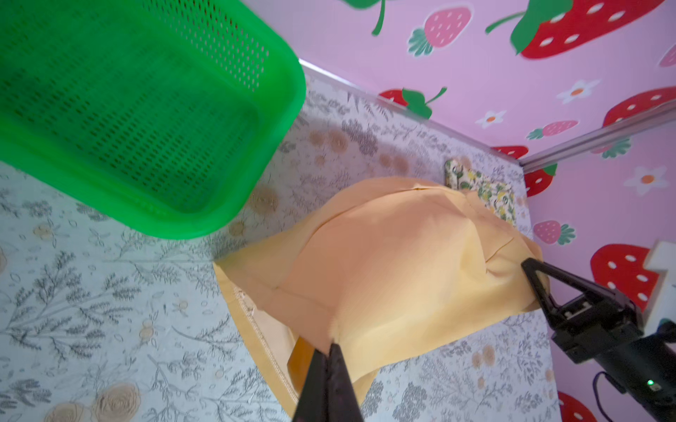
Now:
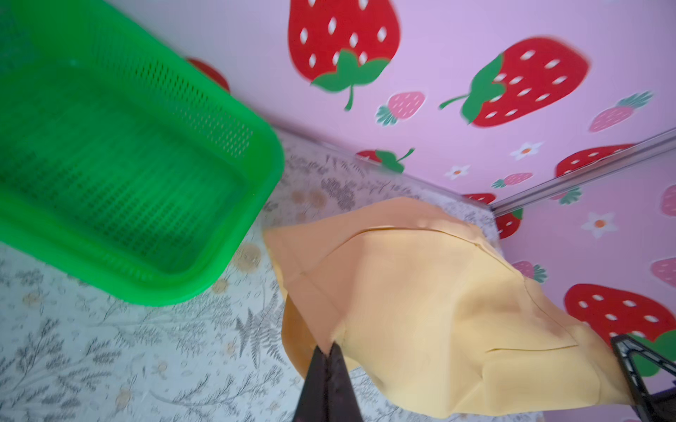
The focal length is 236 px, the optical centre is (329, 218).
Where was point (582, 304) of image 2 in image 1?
[611, 265]
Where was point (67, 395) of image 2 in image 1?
[91, 326]
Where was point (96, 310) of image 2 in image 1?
[111, 246]
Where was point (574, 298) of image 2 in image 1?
[603, 259]
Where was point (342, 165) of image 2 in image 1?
[364, 106]
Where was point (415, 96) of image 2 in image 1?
[459, 15]
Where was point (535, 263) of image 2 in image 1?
[563, 223]
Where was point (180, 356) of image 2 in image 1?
[200, 295]
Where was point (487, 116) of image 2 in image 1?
[541, 44]
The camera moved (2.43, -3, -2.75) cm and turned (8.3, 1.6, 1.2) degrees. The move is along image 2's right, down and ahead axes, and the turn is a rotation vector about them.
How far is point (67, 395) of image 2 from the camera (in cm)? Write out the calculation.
Same point in image 1: (91, 326)
Lens distortion: small, but non-square pixels can throw off triangulation
Estimated depth ≈ 24.6 cm
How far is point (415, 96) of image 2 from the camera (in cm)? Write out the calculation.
Same point in image 1: (459, 15)
Lens distortion: small, but non-square pixels can throw off triangulation
Estimated depth ≈ 41.2 cm
